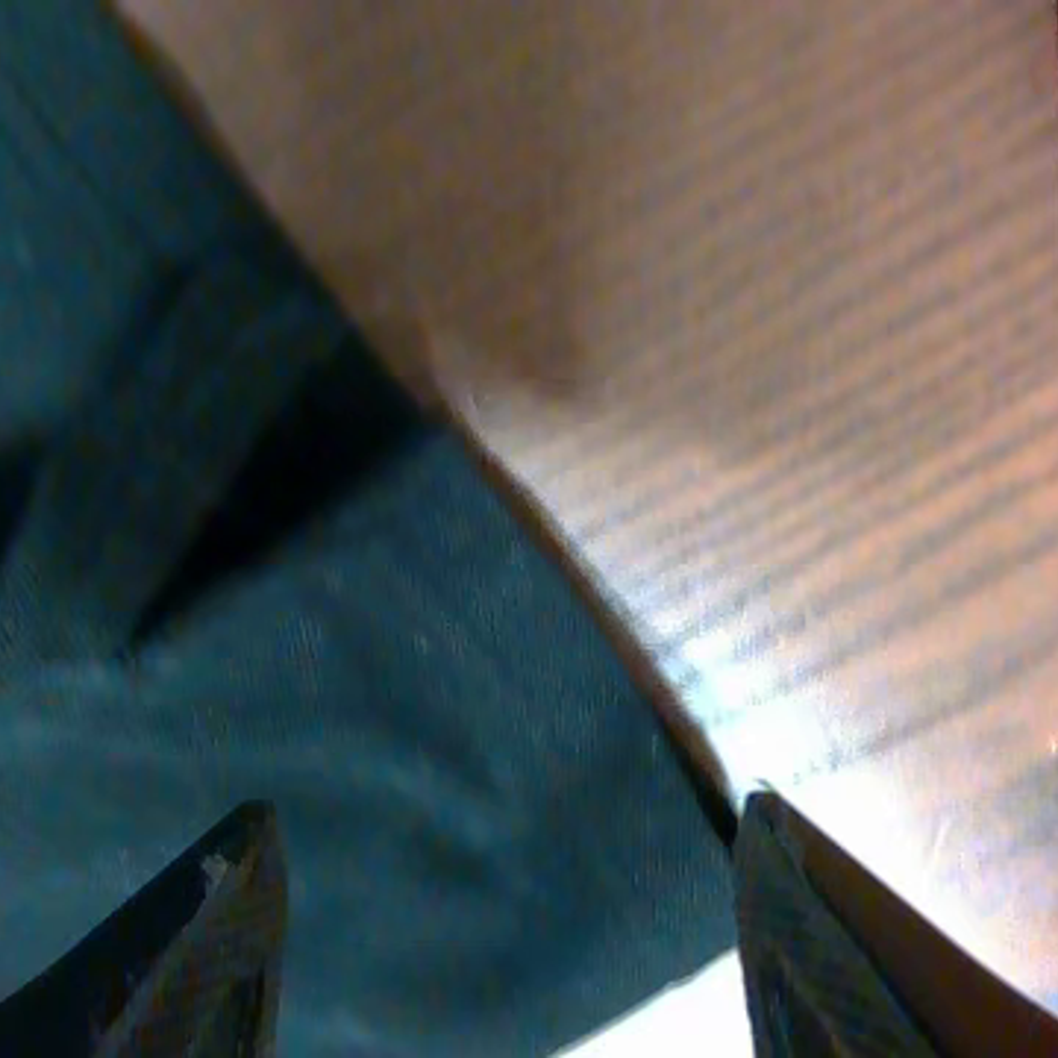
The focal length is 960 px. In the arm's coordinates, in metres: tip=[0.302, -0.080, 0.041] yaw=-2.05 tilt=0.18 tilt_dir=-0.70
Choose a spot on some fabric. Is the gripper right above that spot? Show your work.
Fabric: pixel (57, 574)
Going straight down, the gripper lands at: (488, 656)
Gap right in the image: about -0.066 m
Gap up in the image: about 0.014 m
Image right, in the arm's axes = (cos(yaw), sin(yaw)) = (cos(-2.05), sin(-2.05)) = (-0.461, -0.887)
Image up, in the arm's axes = (-sin(yaw), cos(yaw)) = (0.887, -0.461)
Move = gap right * image right + gap up * image up = -0.066 * (-0.461, -0.887) + 0.014 * (0.887, -0.461) = (0.043, 0.052) m
Goal = tip + move = (0.302, -0.080) + (0.043, 0.052) = (0.345, -0.028) m
Length of the move = sqrt(0.043^2 + 0.052^2) = 0.067 m
Lined up (within 0.02 m)? 0.067 >= 0.02, so no
